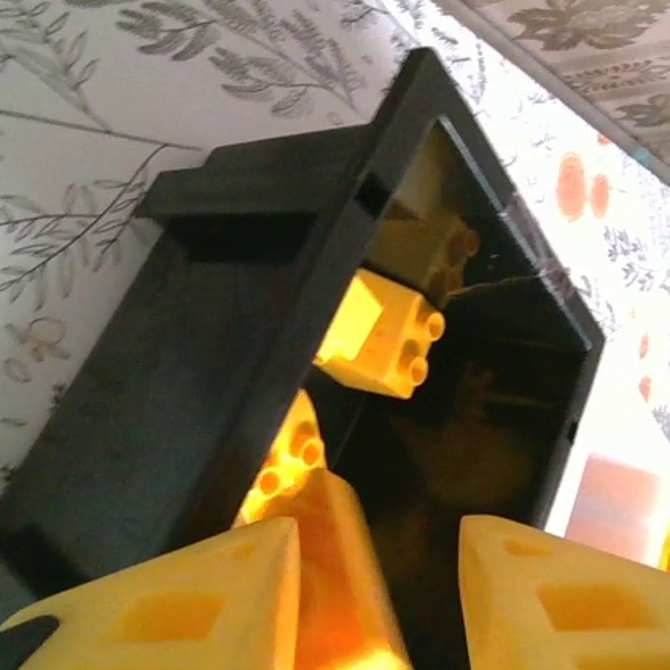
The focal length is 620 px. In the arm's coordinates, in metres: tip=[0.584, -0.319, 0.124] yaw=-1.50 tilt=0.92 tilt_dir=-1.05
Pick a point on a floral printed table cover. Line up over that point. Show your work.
Floral printed table cover: at (37, 72)
Where the gripper would land: (92, 433)
Gap right in the image ≈ -0.009 m
Gap up in the image ≈ 0.086 m
Image right, in the arm's axes = (cos(yaw), sin(yaw)) = (cos(-1.50), sin(-1.50)) = (0.071, -0.997)
Image up, in the arm's axes = (-sin(yaw), cos(yaw)) = (0.997, 0.071)
Move = gap right * image right + gap up * image up = -0.009 * (0.071, -0.997) + 0.086 * (0.997, 0.071) = (0.085, 0.015) m
Goal = tip + move = (0.584, -0.319) + (0.085, 0.015) = (0.669, -0.304) m
Distance to move = sqrt(0.085^2 + 0.015^2) = 0.086 m
Lined up to begin with (within 0.02 m)? 0.086 >= 0.02, so no
